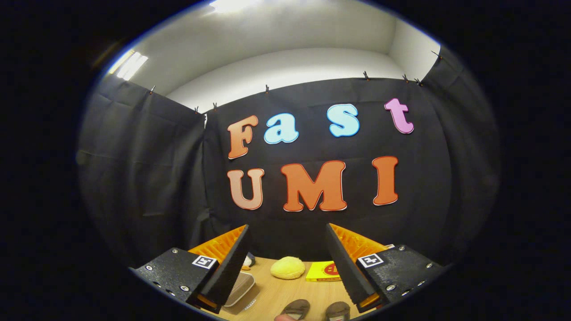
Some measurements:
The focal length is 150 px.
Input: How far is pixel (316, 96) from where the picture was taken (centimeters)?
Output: Looks like 88.3 cm.
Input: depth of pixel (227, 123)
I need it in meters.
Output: I'd estimate 1.141 m.
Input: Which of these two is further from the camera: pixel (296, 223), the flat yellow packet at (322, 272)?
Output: Probably pixel (296, 223).
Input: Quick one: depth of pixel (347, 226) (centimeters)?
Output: I'd estimate 71.6 cm.
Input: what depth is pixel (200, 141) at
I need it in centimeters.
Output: Approximately 119.0 cm.
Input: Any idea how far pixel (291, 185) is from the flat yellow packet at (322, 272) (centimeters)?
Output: roughly 58.0 cm
